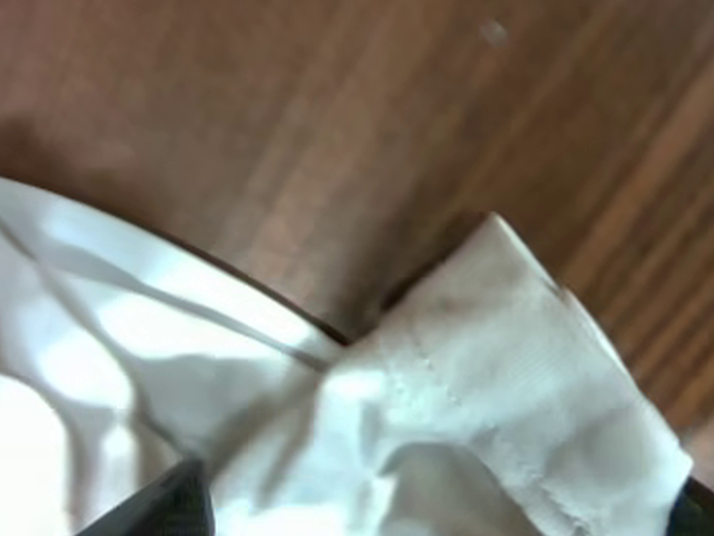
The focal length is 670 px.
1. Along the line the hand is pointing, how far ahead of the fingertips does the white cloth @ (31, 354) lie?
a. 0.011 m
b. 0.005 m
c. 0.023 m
c
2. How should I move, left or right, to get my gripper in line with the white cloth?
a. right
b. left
b
